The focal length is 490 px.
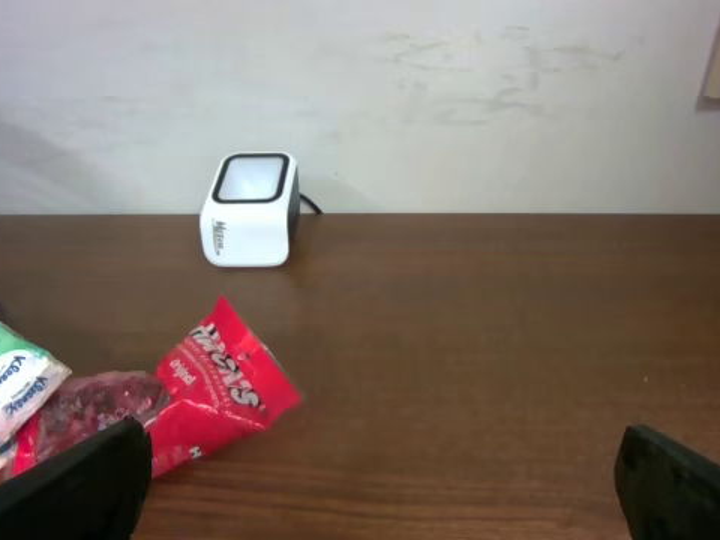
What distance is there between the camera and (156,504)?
0.277 meters

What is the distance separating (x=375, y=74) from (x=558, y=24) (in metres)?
0.202

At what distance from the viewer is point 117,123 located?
1.990ft

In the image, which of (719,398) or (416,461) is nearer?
(416,461)

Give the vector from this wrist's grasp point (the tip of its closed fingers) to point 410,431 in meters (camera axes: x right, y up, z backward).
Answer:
(0.029, -0.070, -0.219)

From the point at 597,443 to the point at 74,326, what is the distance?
42.8 cm

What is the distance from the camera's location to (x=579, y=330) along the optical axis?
0.395 meters

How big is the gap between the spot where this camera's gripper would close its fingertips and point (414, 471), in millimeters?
212

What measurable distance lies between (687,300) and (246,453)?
397mm

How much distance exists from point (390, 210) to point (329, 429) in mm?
364

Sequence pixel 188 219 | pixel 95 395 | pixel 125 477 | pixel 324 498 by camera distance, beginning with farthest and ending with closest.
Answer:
pixel 188 219 → pixel 95 395 → pixel 324 498 → pixel 125 477

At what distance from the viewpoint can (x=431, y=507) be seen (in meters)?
0.266

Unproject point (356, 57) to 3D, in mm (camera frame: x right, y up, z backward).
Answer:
(-4, 237, -542)

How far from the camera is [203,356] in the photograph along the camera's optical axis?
32.7 centimetres

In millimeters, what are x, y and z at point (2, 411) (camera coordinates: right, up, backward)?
(-196, -78, -273)

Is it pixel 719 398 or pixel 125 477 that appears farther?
pixel 719 398

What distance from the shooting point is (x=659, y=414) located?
1.029ft

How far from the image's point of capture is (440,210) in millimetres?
623

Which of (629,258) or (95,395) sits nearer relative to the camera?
(95,395)

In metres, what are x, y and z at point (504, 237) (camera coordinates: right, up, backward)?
(0.167, 0.037, -0.553)

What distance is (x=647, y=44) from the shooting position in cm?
50.5

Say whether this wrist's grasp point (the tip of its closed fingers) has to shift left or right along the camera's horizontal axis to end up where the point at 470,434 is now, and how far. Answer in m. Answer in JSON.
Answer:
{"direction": "right", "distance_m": 0.067}

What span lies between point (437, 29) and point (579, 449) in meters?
0.437

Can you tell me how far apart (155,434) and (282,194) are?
0.286 m

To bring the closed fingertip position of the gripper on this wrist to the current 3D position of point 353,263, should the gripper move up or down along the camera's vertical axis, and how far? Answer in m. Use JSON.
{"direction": "up", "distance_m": 0.042}

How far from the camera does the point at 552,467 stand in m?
0.284

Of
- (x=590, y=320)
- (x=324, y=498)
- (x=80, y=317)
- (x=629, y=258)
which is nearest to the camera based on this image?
(x=324, y=498)
